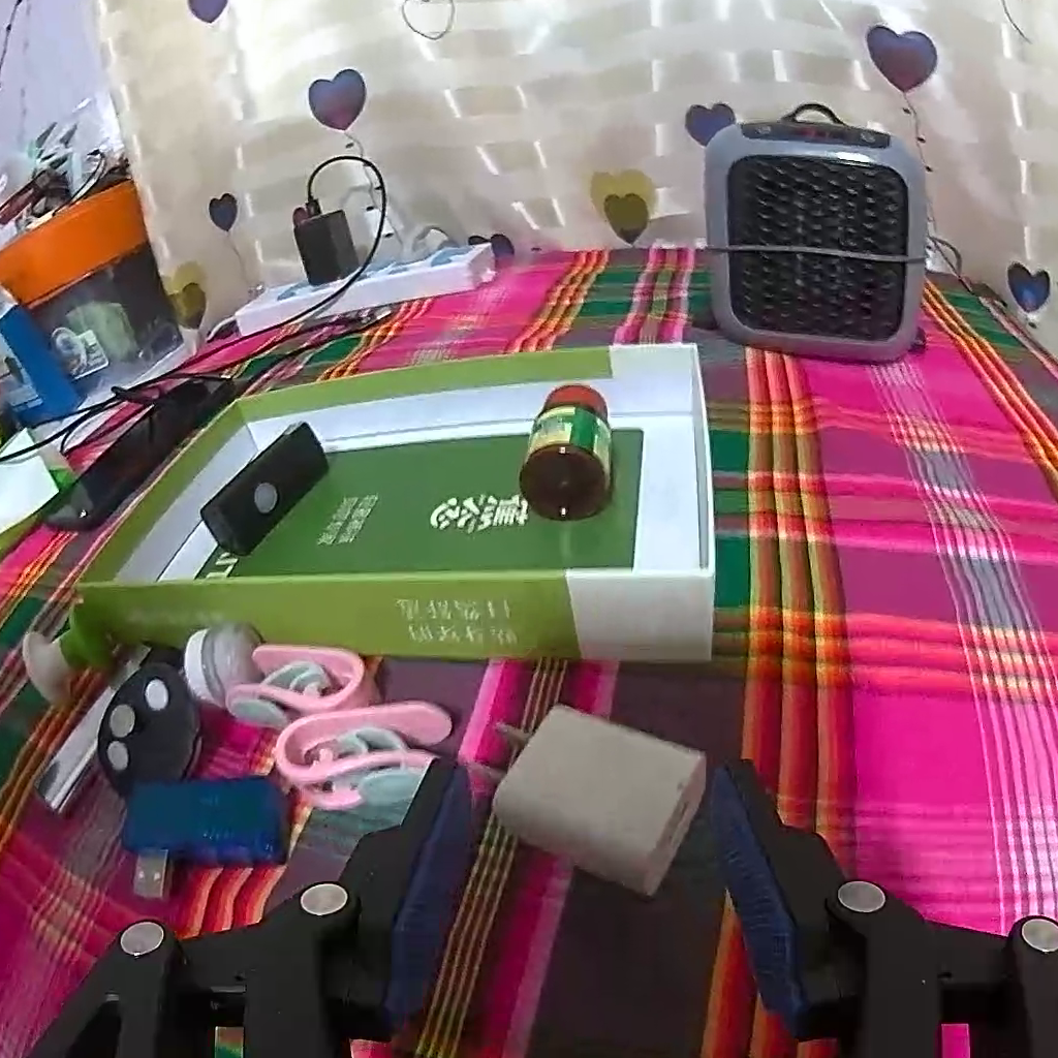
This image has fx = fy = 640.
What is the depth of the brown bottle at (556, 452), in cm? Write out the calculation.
True size ≈ 3.0 cm
Endpoints: (526, 451), (611, 454)
Size in pixels = √((611 − 526)² + (454 − 451)²) = 85 px
Depth = focal length × true size ÷ size in pixels = 640 × 3.0 ÷ 85 = 22.6 cm
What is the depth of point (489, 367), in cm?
26.8
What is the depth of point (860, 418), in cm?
26.4
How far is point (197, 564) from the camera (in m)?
0.244
